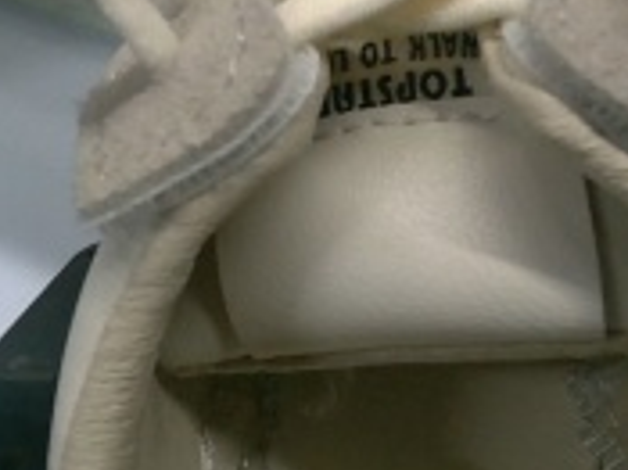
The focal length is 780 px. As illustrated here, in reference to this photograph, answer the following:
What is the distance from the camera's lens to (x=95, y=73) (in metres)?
0.21

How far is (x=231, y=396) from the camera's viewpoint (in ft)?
0.27

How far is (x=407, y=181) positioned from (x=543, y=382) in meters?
0.03

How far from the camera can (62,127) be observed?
0.657ft

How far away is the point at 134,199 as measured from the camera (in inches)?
2.57

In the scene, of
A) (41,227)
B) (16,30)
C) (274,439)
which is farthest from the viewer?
(16,30)

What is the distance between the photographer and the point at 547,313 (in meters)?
0.07

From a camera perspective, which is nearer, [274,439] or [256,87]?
[256,87]

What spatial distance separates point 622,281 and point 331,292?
1.01 inches

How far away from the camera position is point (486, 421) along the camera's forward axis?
83 mm

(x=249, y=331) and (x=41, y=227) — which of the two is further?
(x=41, y=227)

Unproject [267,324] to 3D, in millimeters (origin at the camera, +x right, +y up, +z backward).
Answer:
(-4, -8, -71)

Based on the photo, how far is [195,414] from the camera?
79 mm

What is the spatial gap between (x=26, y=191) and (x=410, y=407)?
0.449 ft

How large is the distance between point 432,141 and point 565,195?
13mm

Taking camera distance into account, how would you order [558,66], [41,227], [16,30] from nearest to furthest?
[558,66], [41,227], [16,30]

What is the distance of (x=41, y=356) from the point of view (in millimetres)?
73

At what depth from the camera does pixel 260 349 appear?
7.2 cm

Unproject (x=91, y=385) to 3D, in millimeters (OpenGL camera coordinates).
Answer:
(-18, -13, -66)

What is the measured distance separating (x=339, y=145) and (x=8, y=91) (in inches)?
6.40

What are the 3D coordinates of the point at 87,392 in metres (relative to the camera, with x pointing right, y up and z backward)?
(-0.019, -0.013, -0.066)
